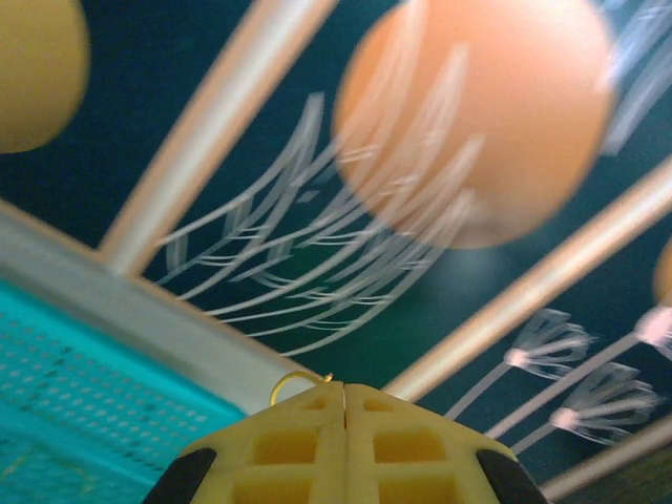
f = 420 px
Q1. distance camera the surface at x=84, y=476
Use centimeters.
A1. 35.4 cm.

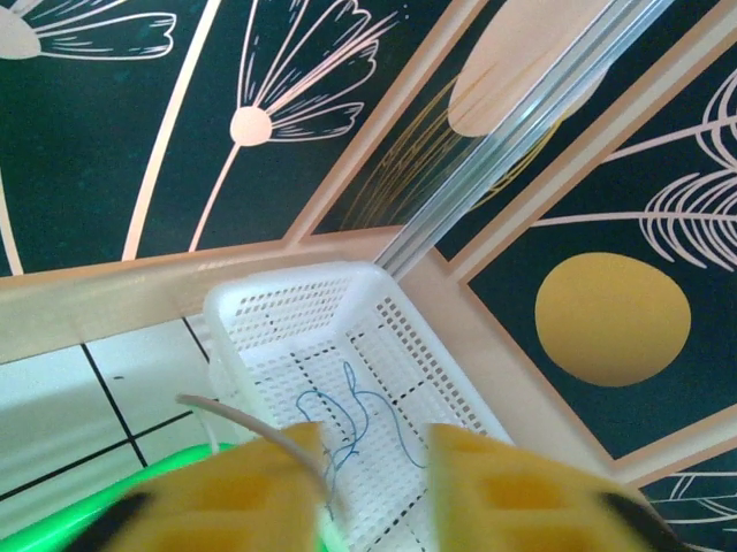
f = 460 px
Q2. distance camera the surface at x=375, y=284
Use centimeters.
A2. 56.1 cm.

